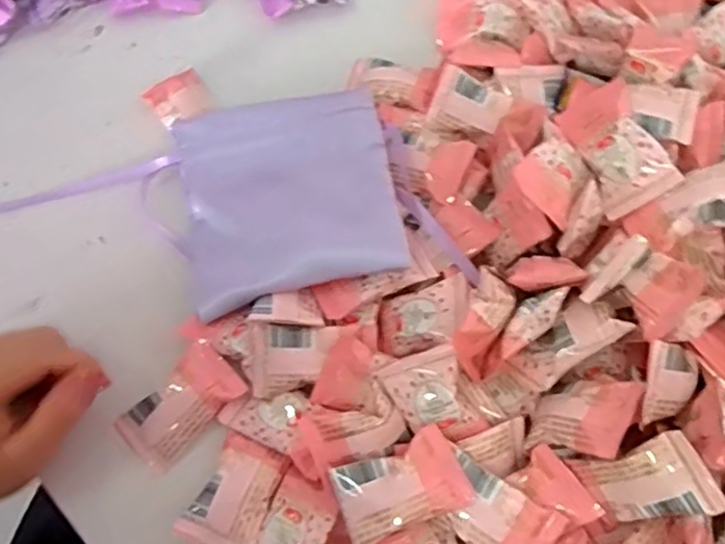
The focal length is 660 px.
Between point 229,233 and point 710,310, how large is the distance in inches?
10.55

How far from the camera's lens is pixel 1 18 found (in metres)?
0.473

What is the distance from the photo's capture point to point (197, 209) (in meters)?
0.417

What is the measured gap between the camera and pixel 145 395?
1.219ft

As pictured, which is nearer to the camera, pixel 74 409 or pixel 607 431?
pixel 607 431

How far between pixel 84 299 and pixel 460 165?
0.245 m

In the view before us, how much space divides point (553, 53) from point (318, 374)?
0.250m

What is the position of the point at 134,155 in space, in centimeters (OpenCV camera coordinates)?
(-15.3, -7.8, 44.2)

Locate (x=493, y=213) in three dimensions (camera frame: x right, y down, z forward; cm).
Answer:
(7.5, -3.3, 37.9)

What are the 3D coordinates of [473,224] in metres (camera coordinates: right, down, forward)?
(0.064, -0.028, 0.384)

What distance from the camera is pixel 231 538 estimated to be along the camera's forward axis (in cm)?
33.2

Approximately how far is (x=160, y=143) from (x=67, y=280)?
4.26 inches

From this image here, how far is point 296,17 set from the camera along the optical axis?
0.484m

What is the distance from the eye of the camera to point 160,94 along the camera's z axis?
449 mm

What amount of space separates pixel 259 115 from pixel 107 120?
11.1 centimetres

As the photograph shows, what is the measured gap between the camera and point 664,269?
31.9 cm

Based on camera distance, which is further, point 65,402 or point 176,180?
point 176,180

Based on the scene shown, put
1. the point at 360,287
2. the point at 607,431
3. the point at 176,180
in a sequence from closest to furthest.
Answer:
the point at 607,431 → the point at 360,287 → the point at 176,180

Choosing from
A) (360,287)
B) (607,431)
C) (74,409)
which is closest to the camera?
(607,431)

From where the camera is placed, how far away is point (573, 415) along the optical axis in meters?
0.320

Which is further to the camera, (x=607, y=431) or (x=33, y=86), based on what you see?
(x=33, y=86)

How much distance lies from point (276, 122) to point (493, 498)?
26.4 centimetres

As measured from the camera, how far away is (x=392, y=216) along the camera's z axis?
385 mm
